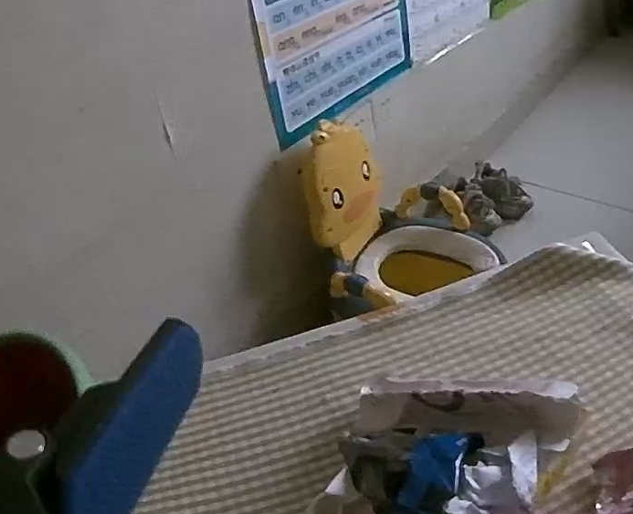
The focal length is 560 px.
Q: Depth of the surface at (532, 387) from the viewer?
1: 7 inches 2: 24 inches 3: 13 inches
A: 3: 13 inches
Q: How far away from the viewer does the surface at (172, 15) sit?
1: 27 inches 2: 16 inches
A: 1: 27 inches
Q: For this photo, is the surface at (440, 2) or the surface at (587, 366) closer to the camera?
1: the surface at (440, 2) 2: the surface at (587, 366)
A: 2: the surface at (587, 366)
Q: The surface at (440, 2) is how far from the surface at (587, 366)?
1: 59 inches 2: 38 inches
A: 2: 38 inches
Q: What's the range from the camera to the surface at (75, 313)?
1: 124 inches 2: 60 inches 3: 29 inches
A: 3: 29 inches
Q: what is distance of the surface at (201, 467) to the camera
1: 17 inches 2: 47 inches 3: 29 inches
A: 1: 17 inches
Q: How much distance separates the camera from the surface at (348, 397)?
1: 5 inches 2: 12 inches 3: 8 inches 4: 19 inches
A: 4: 19 inches
